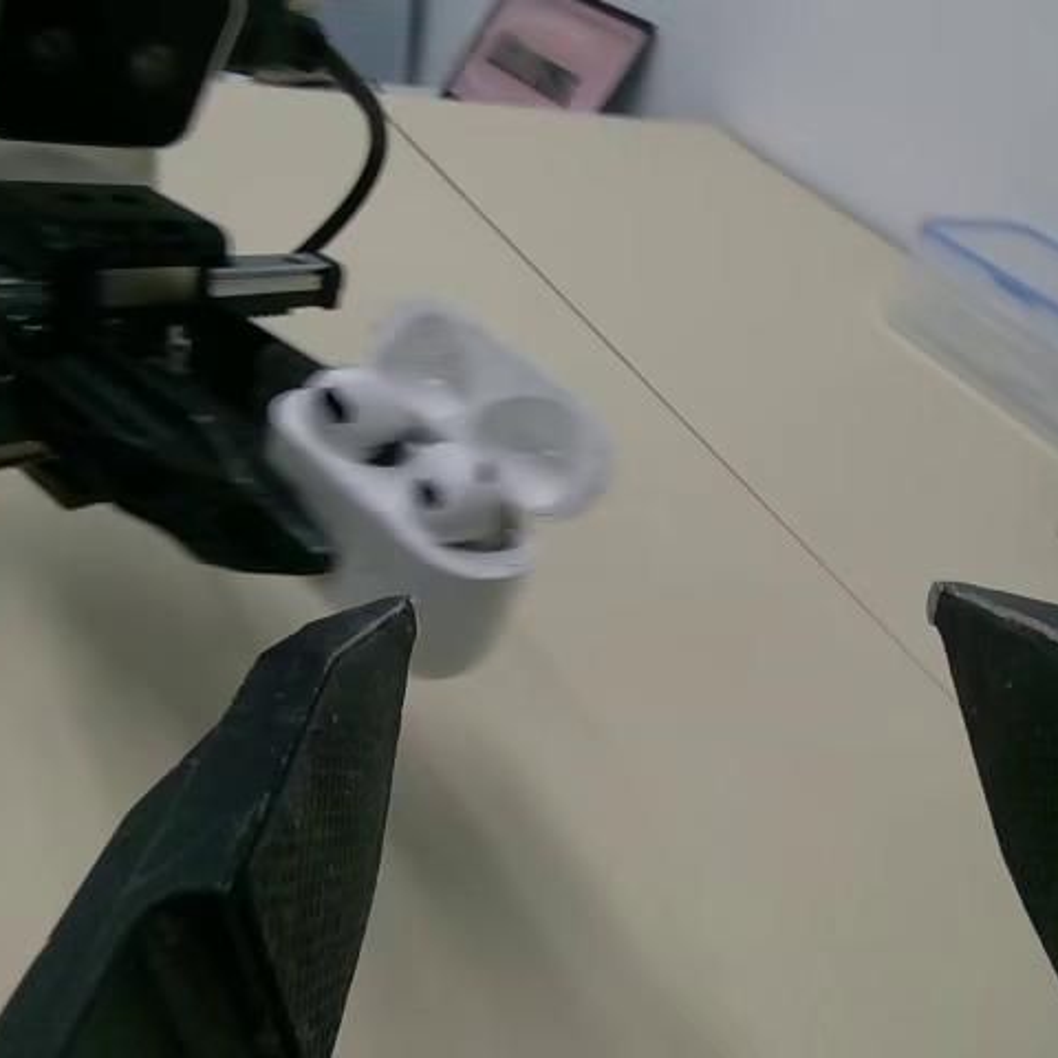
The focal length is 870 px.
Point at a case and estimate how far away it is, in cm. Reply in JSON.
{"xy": [419, 519], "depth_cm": 12.6}
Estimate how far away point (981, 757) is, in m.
0.091
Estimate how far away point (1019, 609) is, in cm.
8.5
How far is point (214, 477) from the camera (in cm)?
13.5
